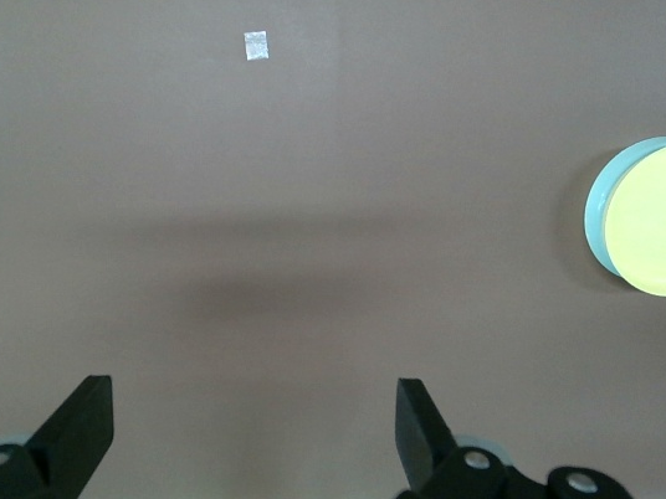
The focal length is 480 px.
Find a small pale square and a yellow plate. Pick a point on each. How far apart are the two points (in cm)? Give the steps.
Small pale square: pixel (255, 46), depth ~ 53.5 cm
Yellow plate: pixel (651, 221), depth ~ 55.4 cm
Gap across the image ~ 49.9 cm
Depth gap = 55.4 - 53.5 = 1.9 cm
Straight-line distance = sqrt(gap across the image**2 + depth gap**2) = sqrt(49.9**2 + 1.9**2) = 49.9 cm
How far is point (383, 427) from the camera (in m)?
0.629
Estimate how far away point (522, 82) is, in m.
0.553
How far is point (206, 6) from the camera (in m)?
0.526
